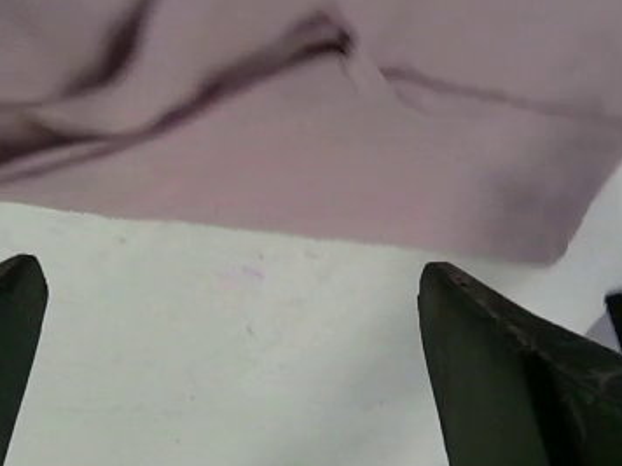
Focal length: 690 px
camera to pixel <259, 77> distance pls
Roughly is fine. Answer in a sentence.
Looking through the camera, pixel <259, 77> is about 26cm away.
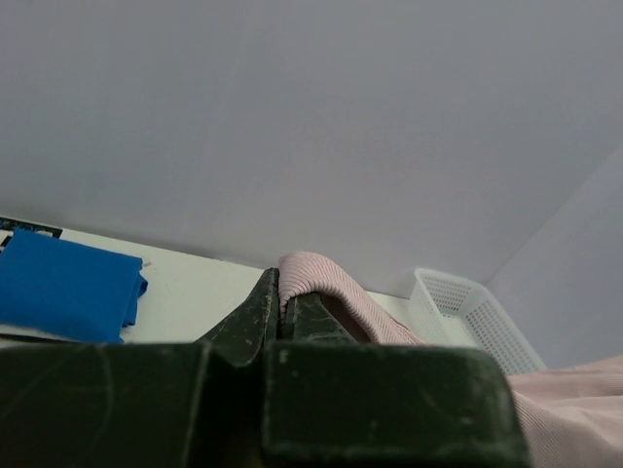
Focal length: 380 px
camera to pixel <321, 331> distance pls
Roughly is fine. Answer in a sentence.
Looking through the camera, pixel <321, 331> is about 9cm away.
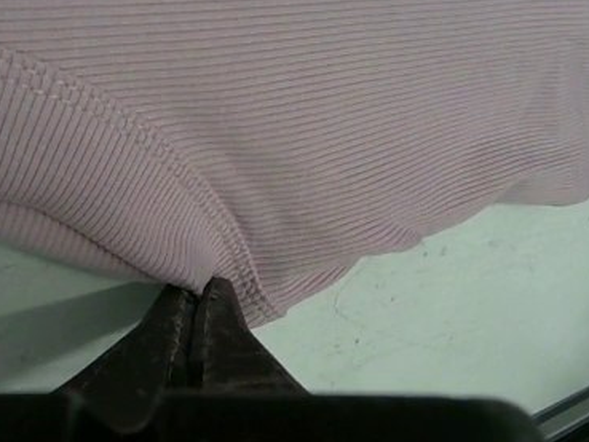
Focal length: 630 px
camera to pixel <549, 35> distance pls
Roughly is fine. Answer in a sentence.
Looking through the camera, pixel <549, 35> is about 19cm away.
